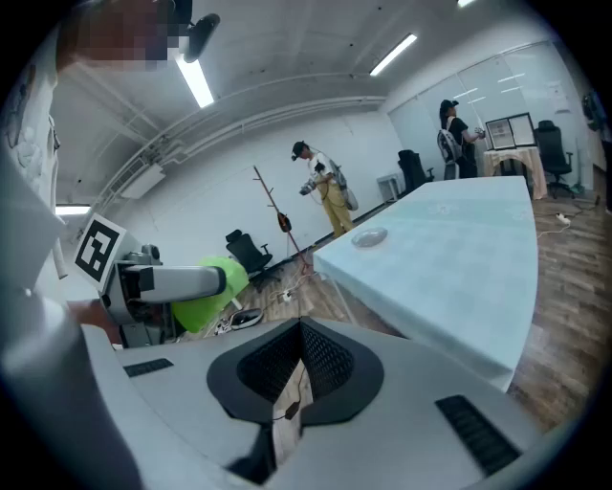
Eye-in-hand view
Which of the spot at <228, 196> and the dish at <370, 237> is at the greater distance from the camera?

spot at <228, 196>

